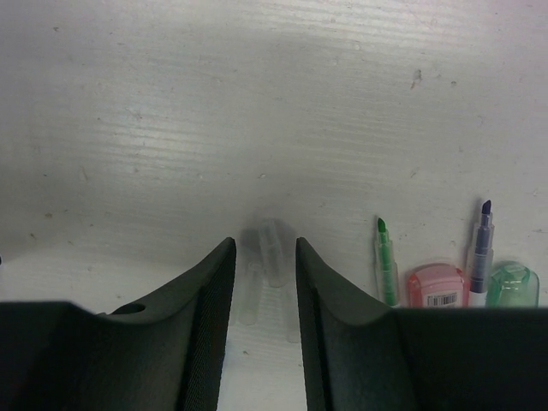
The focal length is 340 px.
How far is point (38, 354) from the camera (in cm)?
3.4
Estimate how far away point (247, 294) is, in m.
0.171
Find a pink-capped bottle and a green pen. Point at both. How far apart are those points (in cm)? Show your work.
Pink-capped bottle: pixel (438, 286), depth: about 15.4 cm
Green pen: pixel (387, 269), depth: about 15.8 cm
Offset across the image: about 2.4 cm
Depth offset = 15.8 - 15.4 = 0.4 cm
Distance = sqrt(offset across the image^2 + depth offset^2) = sqrt(2.4^2 + 0.4^2) = 2.4 cm
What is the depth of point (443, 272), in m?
0.157
